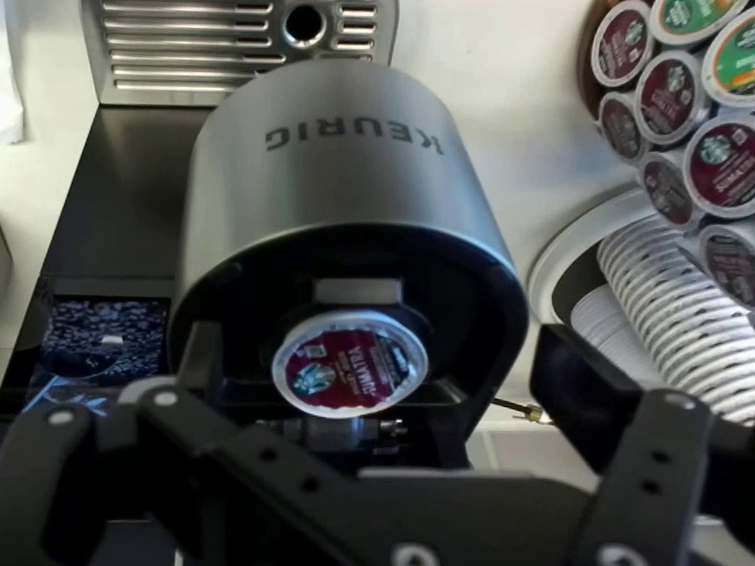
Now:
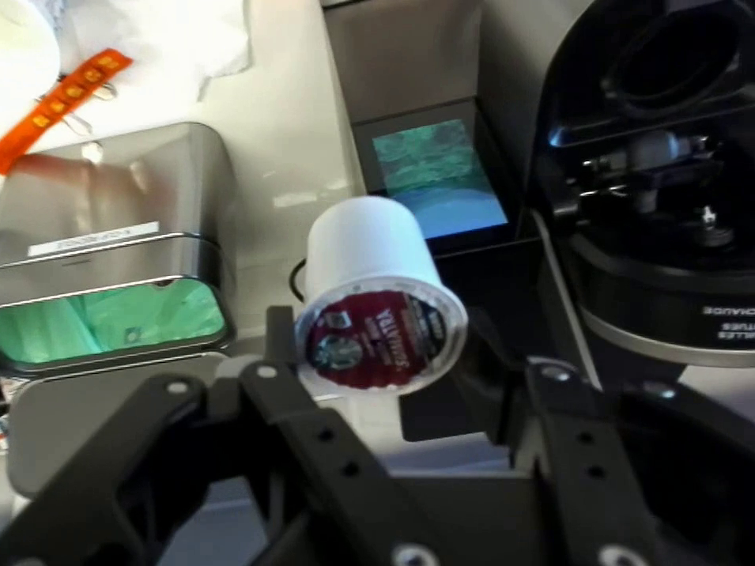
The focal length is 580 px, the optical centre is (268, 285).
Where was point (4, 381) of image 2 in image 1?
out of view
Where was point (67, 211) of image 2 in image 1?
out of view
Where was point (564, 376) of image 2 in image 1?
on the gripper
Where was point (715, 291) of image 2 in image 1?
out of view
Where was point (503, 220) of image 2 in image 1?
hidden
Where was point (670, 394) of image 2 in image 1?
on the gripper
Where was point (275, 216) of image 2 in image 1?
hidden
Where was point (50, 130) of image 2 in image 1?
out of view
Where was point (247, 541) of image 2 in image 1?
out of view
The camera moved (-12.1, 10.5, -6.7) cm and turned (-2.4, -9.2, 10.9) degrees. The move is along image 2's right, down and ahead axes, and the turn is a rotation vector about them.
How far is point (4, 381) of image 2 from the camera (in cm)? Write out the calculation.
Same point in image 1: out of view, so can't triangulate
Depth by eye ≈ 57.0 cm
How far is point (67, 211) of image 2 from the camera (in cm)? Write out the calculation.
Same point in image 1: out of view, so can't triangulate
Depth by eye ≈ 54.4 cm
